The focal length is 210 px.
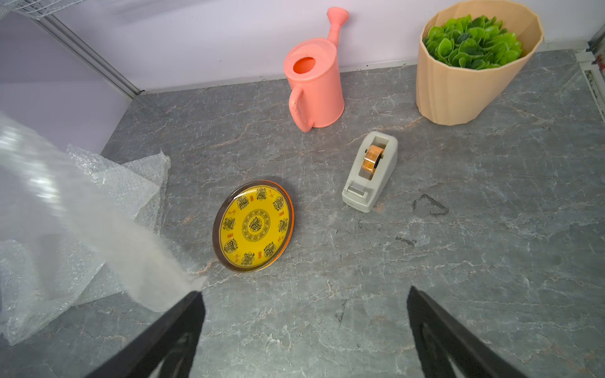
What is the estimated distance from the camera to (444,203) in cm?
32.3

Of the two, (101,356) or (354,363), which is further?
(101,356)

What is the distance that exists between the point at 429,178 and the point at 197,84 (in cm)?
67.0

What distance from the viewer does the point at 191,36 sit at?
1.716 feet

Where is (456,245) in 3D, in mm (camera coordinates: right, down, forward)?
(218, 78, 298)

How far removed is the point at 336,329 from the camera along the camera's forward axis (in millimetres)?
296

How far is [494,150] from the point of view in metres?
0.335

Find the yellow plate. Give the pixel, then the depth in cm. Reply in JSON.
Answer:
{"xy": [253, 226], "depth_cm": 37.6}

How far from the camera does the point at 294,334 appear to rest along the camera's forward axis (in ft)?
1.006

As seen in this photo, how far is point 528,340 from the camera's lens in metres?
0.242

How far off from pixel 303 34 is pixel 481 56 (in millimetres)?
332

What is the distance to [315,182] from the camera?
1.302 feet

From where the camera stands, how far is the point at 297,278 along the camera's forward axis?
337 mm

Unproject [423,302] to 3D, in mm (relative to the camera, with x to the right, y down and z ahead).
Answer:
(50, 45, 86)

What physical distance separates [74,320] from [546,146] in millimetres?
876

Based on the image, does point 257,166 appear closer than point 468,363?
No

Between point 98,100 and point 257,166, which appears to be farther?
point 98,100

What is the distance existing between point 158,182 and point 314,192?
38.7 centimetres
